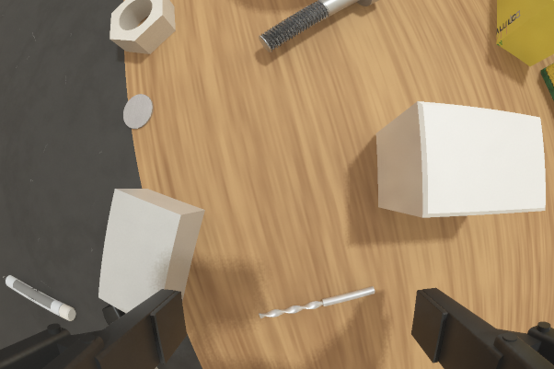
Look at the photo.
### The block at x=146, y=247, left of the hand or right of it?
Left, judging by the image.

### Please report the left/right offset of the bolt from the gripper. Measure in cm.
I'd say 1.4 centimetres to the right.

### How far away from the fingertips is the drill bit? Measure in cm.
It's 4.2 centimetres.

